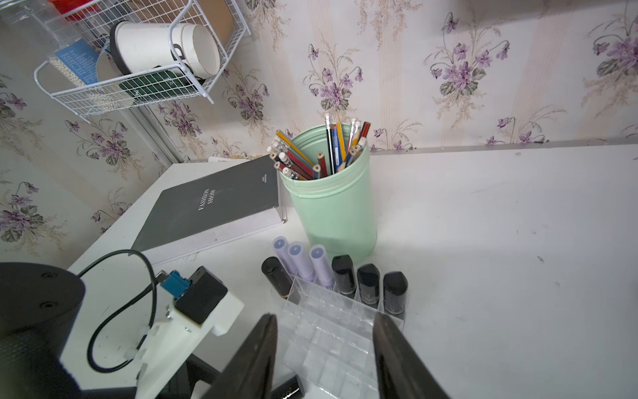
Prompt: For the grey book to be kept by the crop, which half of the frame should be trimmed off, right or left?
Response: right

Prompt: Would the camera flash's light be stronger by the time it reached the mint-green cup than at the grey book?
Response: yes

Prompt: If the grey book stays put and the mint-green cup is nudged sideways toward it, is the mint-green cup nudged left or right?
Response: left

Prompt: If the two objects were slid sideways until they lined up along the camera's line of sight, which would block the other from view, the mint-green cup or the grey book?
Response: the mint-green cup

